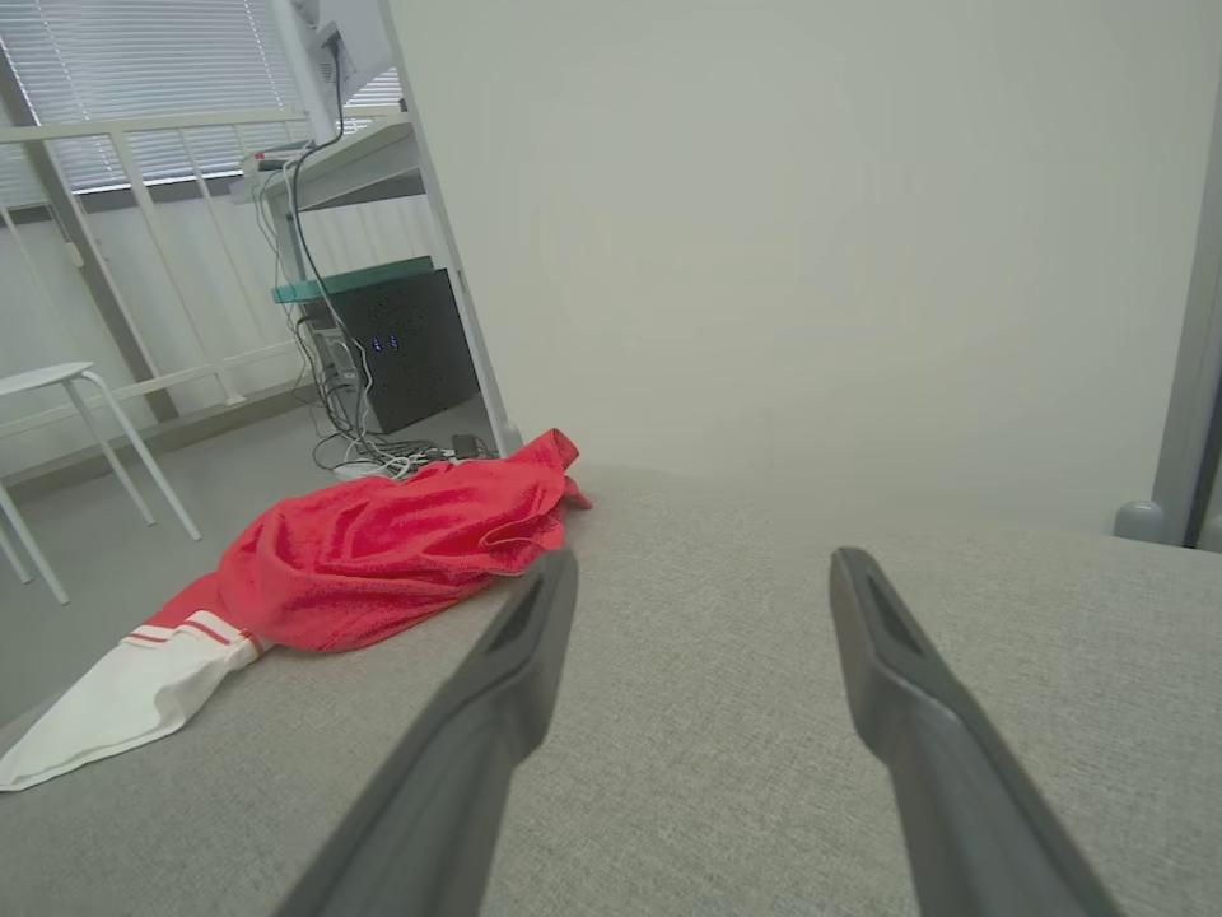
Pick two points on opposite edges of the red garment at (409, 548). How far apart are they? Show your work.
Real size: about 28.8 cm
Opposite edges: (150, 622), (586, 498)
Size in pixels = sqrt((586 - 150)^2 + (622 - 498)^2) = 453 px
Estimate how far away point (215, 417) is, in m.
2.28
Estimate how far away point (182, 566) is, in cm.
140.5
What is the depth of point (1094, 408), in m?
0.57
